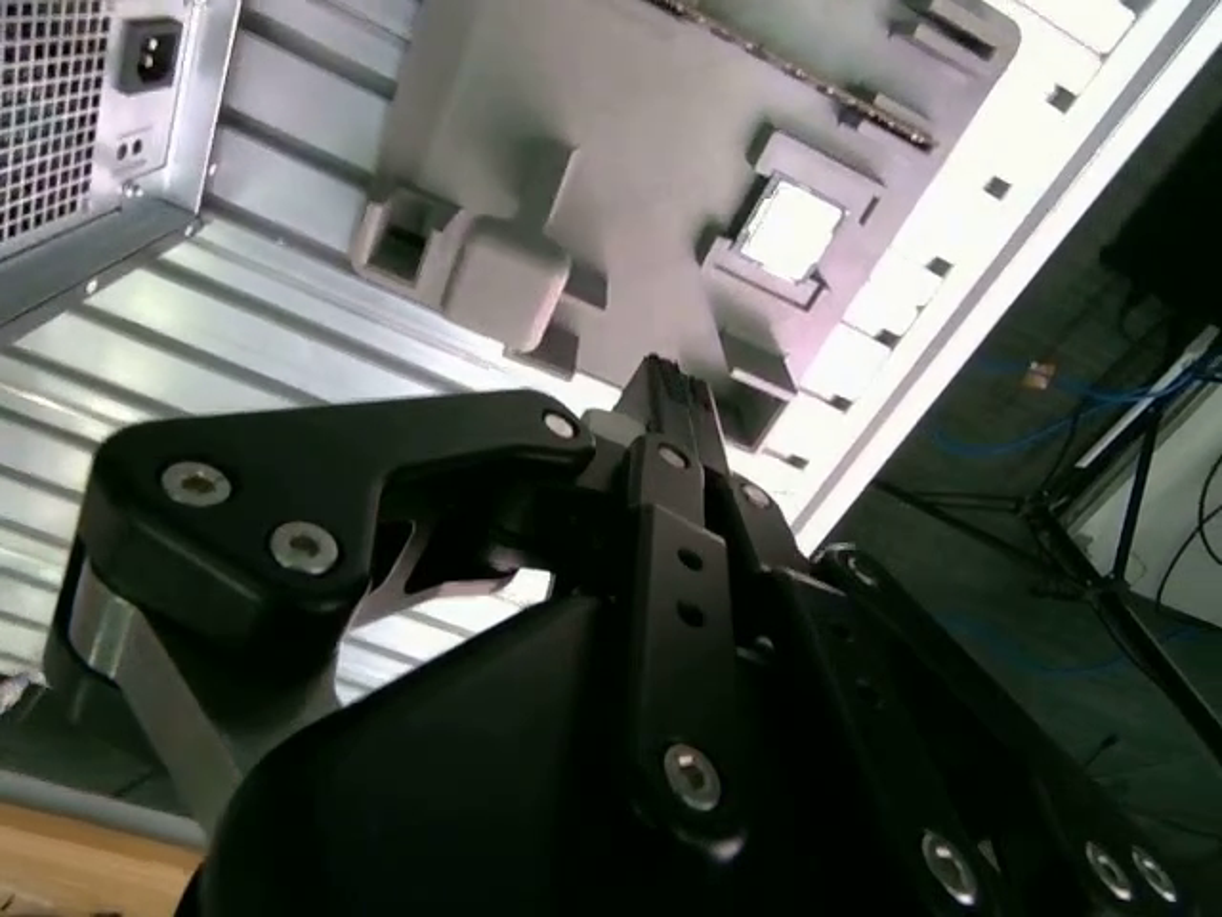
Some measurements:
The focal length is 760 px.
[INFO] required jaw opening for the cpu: 3.6 centimeters
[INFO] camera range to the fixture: 30.9 centimeters
